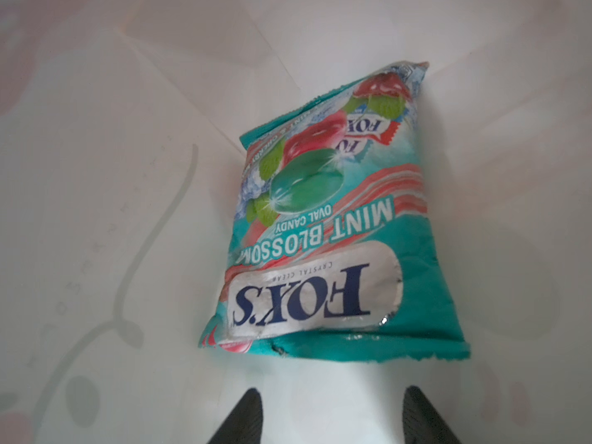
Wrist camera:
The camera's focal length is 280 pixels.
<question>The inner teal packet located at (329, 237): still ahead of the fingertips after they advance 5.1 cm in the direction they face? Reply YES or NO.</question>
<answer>YES</answer>
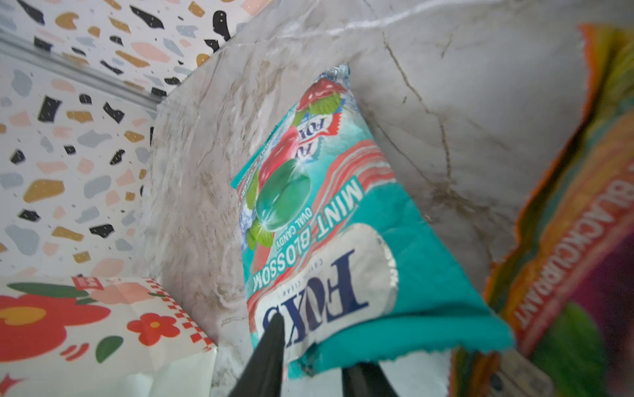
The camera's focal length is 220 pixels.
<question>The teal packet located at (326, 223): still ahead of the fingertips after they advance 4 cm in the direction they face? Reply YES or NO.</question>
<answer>NO</answer>
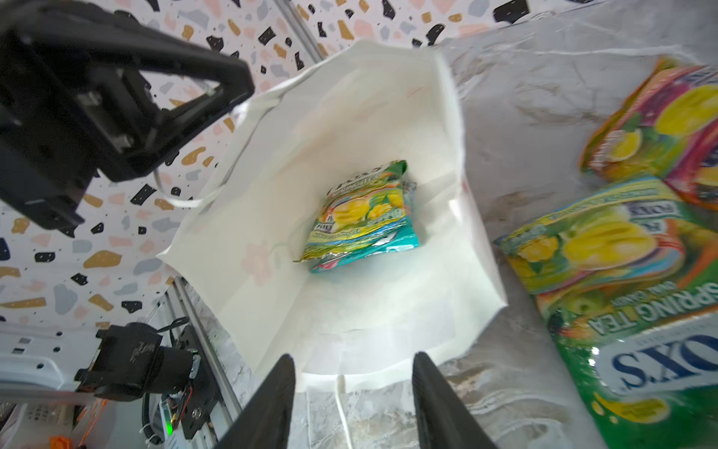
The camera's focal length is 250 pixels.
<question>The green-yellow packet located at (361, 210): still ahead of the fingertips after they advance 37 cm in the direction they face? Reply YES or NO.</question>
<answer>NO</answer>
